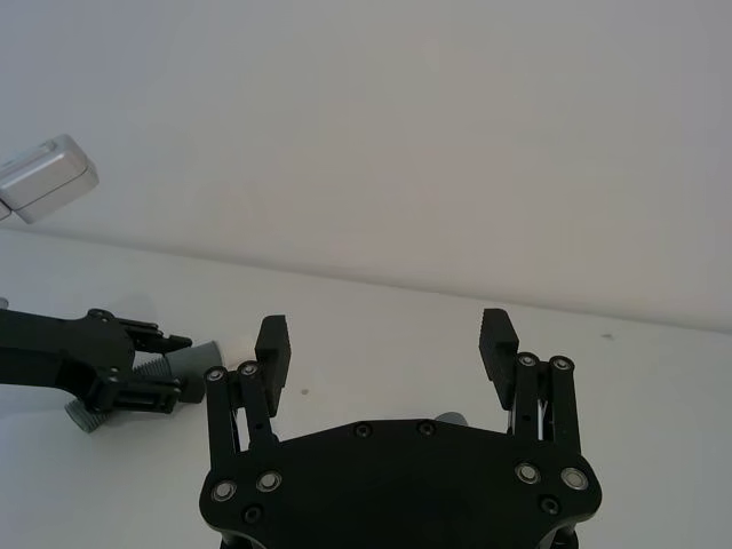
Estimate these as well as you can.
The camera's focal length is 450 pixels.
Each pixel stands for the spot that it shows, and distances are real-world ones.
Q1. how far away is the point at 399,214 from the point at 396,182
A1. ~3.2 cm

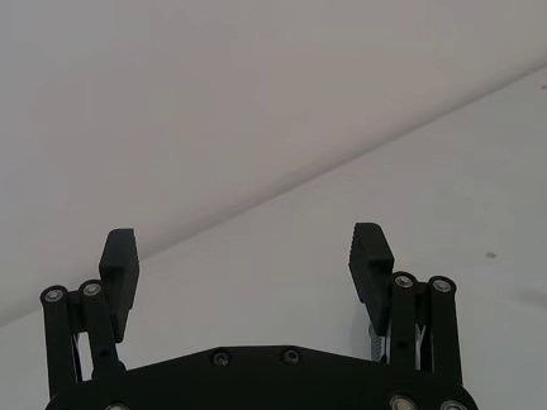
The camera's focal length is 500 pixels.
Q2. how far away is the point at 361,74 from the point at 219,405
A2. ~39.3 cm

